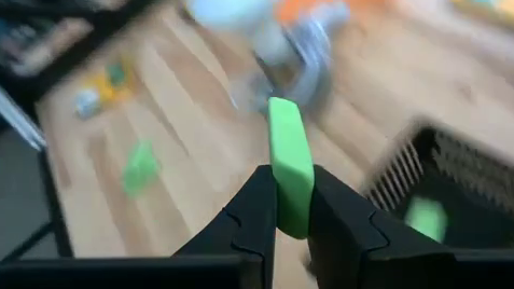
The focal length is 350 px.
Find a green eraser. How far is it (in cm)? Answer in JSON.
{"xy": [289, 147], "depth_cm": 10.2}
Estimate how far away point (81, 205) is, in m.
0.465
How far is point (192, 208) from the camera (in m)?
0.395
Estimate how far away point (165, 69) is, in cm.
54.1
